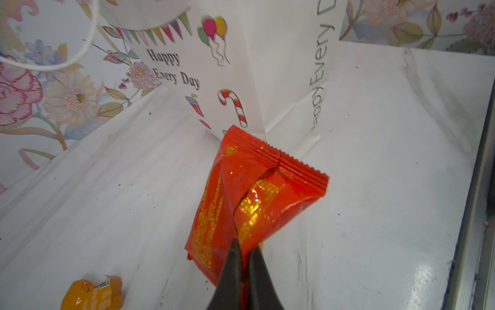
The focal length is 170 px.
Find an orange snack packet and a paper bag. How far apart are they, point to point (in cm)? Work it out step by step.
Orange snack packet: pixel (85, 296), depth ≈ 21.8 cm
Paper bag: pixel (243, 55), depth ≈ 13.5 cm
Gap in the image plane ≈ 31.2 cm
Depth gap = 21.8 − 13.5 = 8.3 cm
Distance = √(gap in the image plane² + depth gap²) = √(31.2² + 8.3²) = 32.3 cm
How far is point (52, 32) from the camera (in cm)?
40.6
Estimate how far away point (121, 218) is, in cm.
29.5
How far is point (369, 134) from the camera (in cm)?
29.2
